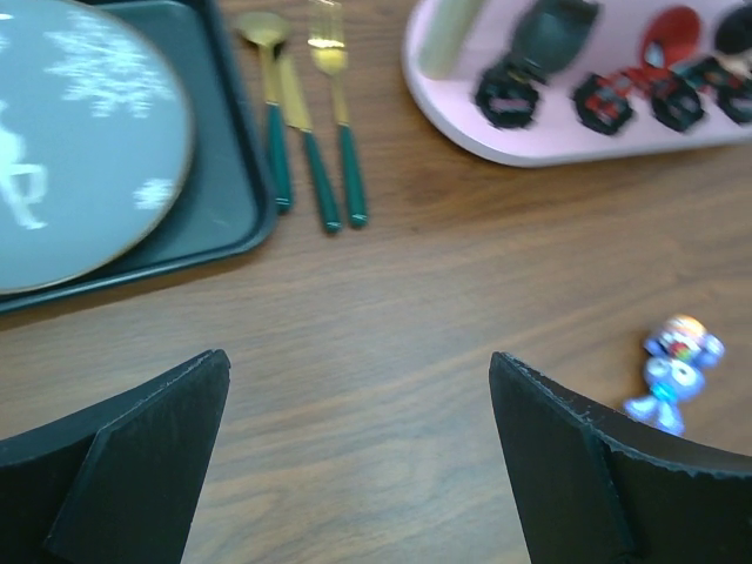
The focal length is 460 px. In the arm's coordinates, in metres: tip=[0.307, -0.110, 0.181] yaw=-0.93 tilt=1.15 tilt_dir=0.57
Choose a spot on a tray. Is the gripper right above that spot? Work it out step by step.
Tray: at (223, 216)
Going straight down, the gripper lands at: (324, 395)
Offset right in the image: about -0.076 m
Offset up in the image: about 0.121 m
Image right, in the arm's axes = (cos(yaw), sin(yaw)) = (cos(-0.93), sin(-0.93)) = (0.598, -0.802)
Image up, in the arm's axes = (-sin(yaw), cos(yaw)) = (0.802, 0.598)
Move = offset right * image right + offset up * image up = -0.076 * (0.598, -0.802) + 0.121 * (0.802, 0.598) = (0.052, 0.133) m
New position = tip + move = (0.307, -0.110) + (0.052, 0.133) = (0.359, 0.023) m
Distance to move = sqrt(0.052^2 + 0.133^2) = 0.143 m
Lined up (within 0.02 m)? 0.143 >= 0.02, so no
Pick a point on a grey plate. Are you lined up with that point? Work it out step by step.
Grey plate: at (98, 120)
Going straight down, the gripper lands at: (324, 395)
Offset right in the image: about -0.163 m
Offset up in the image: about 0.179 m
Image right, in the arm's axes = (cos(yaw), sin(yaw)) = (cos(-0.93), sin(-0.93)) = (0.598, -0.802)
Image up, in the arm's axes = (-sin(yaw), cos(yaw)) = (0.802, 0.598)
Move = offset right * image right + offset up * image up = -0.163 * (0.598, -0.802) + 0.179 * (0.802, 0.598) = (0.046, 0.238) m
New position = tip + move = (0.307, -0.110) + (0.046, 0.238) = (0.353, 0.128) m
Distance to move = sqrt(0.046^2 + 0.238^2) = 0.242 m
Lined up (within 0.02 m)? 0.242 >= 0.02, so no
